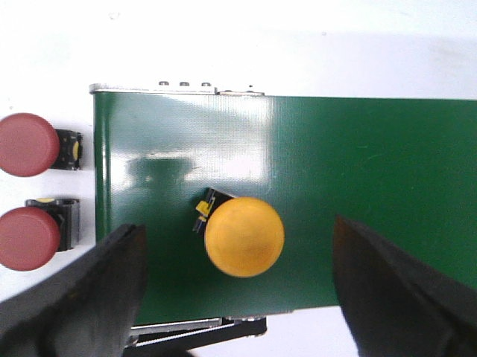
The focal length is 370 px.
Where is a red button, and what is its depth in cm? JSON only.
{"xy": [28, 230], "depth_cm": 22.0}
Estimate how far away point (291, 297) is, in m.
0.255
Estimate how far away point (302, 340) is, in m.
0.328
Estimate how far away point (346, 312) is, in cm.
10.8
